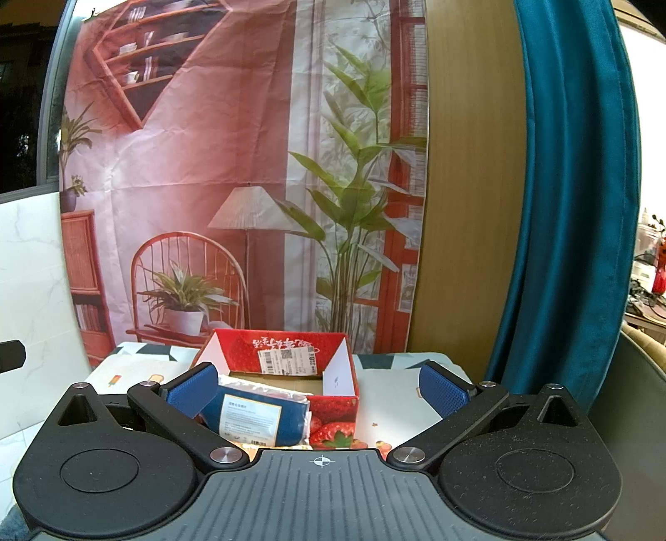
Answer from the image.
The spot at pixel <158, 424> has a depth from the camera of 2.6 inches.
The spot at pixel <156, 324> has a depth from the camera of 38.3 inches.
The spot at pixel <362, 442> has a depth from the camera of 21.9 inches.
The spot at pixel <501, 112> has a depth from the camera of 27.9 inches.
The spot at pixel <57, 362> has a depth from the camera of 39.2 inches.
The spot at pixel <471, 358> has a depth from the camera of 37.6 inches.
